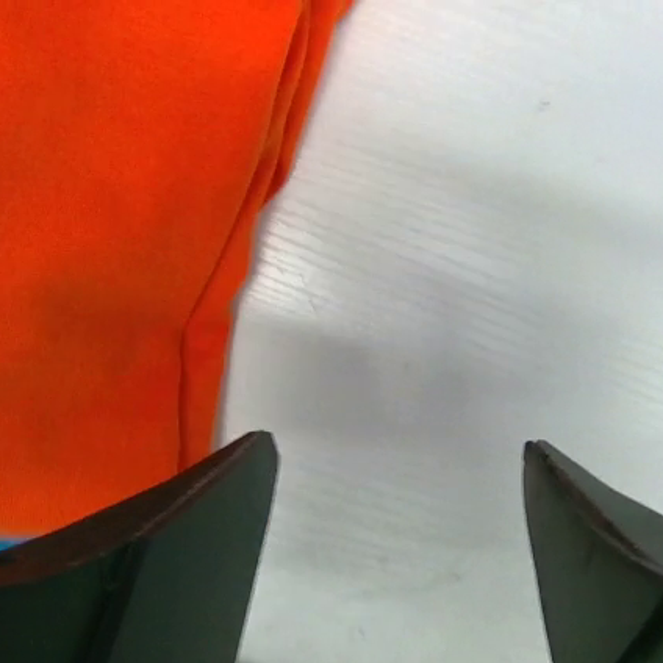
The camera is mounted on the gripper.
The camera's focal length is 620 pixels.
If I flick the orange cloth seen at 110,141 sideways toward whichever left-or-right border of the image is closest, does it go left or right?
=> Left.
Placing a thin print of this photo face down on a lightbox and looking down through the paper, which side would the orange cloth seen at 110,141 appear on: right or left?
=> Right.
